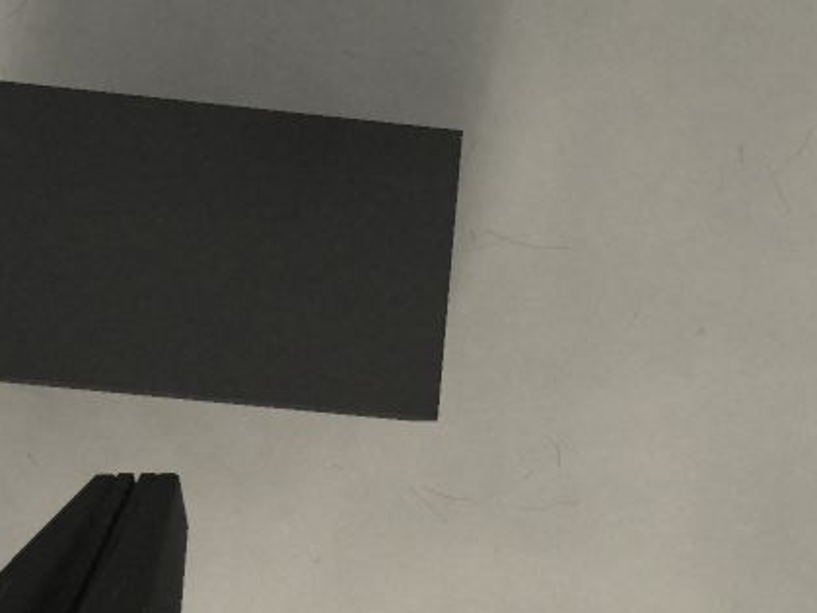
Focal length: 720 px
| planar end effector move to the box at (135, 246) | Left: 0.9 inches, up: 0.4 inches. |
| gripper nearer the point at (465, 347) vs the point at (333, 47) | The point at (465, 347). |
